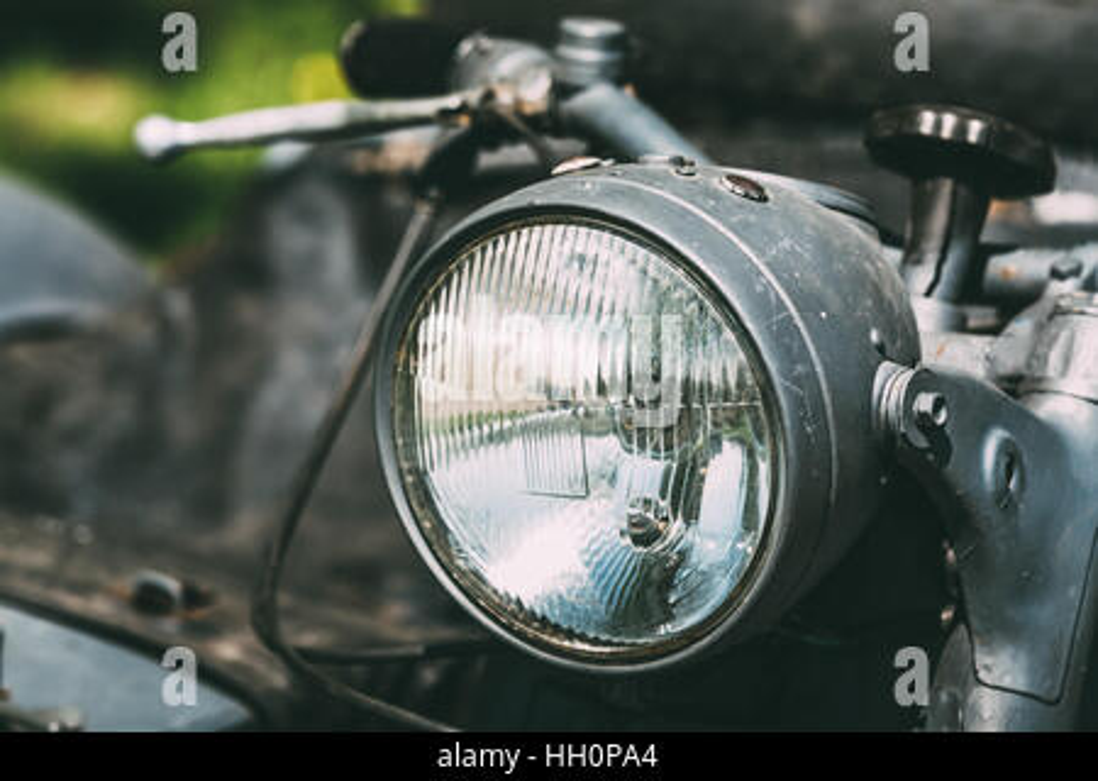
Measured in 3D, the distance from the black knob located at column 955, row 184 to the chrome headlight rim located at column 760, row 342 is nineteen centimetres.
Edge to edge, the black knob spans eight centimetres.
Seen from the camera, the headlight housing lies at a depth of ninety-three centimetres.
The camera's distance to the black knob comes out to one hundred three centimetres.
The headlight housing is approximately nineteen centimetres in width.
